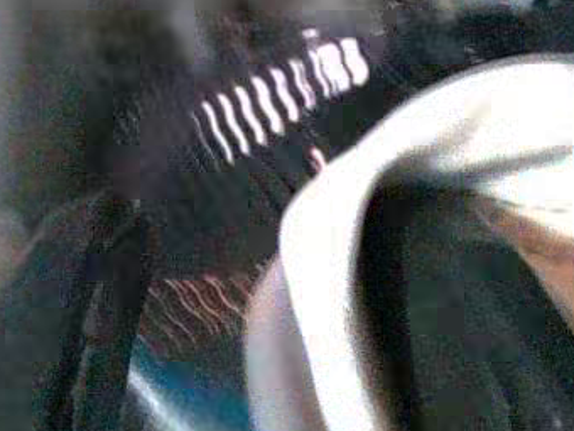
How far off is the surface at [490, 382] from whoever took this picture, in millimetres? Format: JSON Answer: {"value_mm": 69}
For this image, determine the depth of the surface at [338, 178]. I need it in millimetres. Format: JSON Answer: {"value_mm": 89}
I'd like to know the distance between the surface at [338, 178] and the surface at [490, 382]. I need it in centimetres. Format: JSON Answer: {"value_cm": 3.1}
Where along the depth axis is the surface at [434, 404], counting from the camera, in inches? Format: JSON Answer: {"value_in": 3.1}
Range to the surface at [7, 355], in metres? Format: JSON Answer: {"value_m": 0.062}
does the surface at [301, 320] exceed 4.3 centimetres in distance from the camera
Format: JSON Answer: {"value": true}
